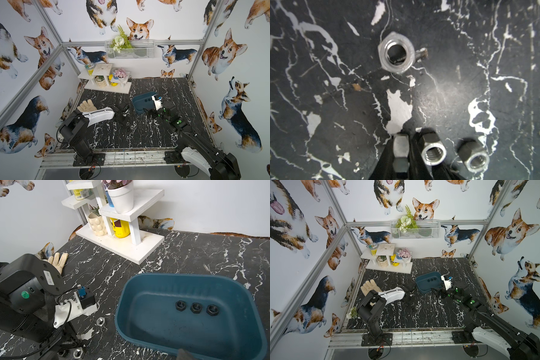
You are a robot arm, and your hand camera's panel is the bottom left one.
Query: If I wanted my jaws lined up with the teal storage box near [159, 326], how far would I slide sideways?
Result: Right 0.095 m
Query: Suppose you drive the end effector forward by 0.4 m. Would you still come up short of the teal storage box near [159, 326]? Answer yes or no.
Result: No
